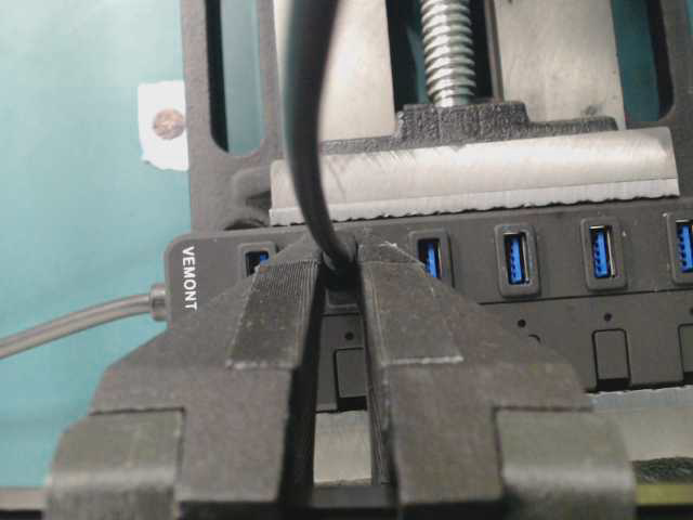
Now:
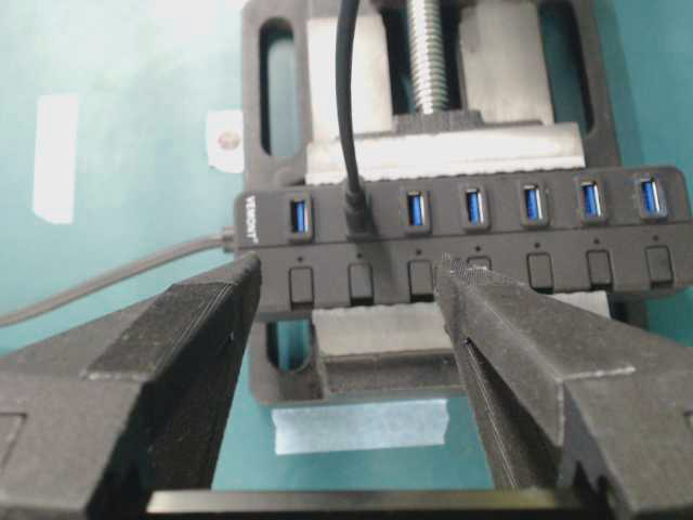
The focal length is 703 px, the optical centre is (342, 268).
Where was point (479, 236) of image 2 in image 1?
[523, 304]
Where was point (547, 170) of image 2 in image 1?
[624, 200]
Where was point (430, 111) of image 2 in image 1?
[450, 102]
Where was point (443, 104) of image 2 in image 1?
[469, 91]
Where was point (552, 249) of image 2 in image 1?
[630, 323]
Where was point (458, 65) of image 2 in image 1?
[487, 19]
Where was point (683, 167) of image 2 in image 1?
out of view
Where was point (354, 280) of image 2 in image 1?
[342, 372]
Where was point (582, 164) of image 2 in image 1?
[675, 190]
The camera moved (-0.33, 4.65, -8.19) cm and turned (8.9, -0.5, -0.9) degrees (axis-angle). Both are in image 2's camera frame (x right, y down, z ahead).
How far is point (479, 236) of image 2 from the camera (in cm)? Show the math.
Match in image 1: (523, 304)
Lens distortion: small
Corrected for the turn = (523, 304) rotated by (-8.9, 0.5, 0.9) degrees = (532, 418)
Parallax in y = 418 − 236 = 182 px
Pixels from centre = 418 − 268 = 150 px
Depth = (focal length × move down − pixels from centre × move ahead) / parallax = (703 × 4.65 − 150 × (-8.19)) / 182 = (3268.95 − (-1228.5)) / 182 = 4497.45 / 182 = 24.7 cm
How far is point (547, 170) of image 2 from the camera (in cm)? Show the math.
Match in image 1: (624, 200)
Lens distortion: small
Corrected for the turn = (624, 200) rotated by (-8.9, 0.5, 0.9) degrees = (631, 314)
Parallax in y = 314 − 170 = 144 px
Pixels from centre = 314 − 268 = 46 px
Depth = (focal length × move down − pixels from centre × move ahead) / parallax = (703 × 4.65 − 46 × (-8.19)) / 144 = (3268.95 − (-376.74)) / 144 = 3645.69 / 144 = 25.3 cm
